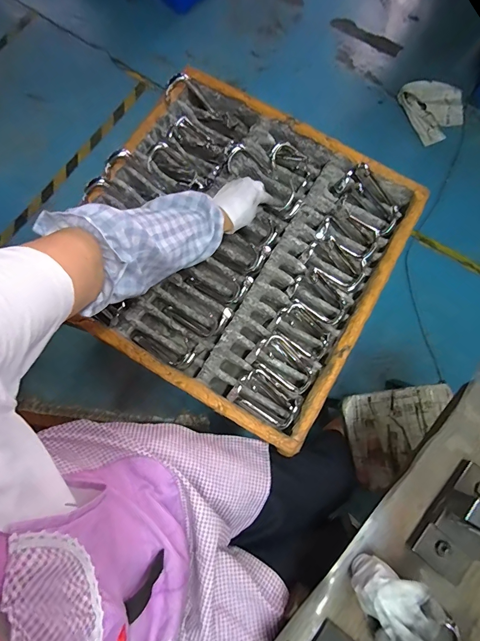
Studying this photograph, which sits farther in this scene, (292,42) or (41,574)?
(292,42)

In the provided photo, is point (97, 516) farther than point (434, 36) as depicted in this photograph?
No

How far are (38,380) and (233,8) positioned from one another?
1.894 m

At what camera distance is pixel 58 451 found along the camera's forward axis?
447mm

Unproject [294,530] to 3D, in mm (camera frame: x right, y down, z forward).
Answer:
(86, 332, 552)

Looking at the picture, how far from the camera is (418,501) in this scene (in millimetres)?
449

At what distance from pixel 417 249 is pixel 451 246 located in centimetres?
12.1

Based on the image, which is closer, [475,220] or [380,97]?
[475,220]

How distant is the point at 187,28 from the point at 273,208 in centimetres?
167.4

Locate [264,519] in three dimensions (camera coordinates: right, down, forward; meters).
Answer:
(0.039, 0.310, 0.548)

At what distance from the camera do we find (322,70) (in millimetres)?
1626

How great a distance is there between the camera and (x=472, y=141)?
1.506m

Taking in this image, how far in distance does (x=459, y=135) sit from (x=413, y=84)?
30.4 cm

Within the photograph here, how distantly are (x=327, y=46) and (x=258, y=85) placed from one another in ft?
1.186

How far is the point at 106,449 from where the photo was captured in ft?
1.509

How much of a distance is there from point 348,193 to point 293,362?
35.5 cm

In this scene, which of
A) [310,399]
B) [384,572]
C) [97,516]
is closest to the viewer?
[97,516]

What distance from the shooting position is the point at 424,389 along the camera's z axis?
87.2cm

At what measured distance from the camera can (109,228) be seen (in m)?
0.376

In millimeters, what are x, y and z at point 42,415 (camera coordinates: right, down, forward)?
(-334, 162, 599)

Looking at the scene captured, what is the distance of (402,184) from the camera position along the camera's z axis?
2.190ft

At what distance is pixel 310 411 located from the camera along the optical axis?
22.37 inches

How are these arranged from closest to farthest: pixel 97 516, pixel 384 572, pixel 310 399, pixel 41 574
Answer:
pixel 41 574 → pixel 97 516 → pixel 384 572 → pixel 310 399
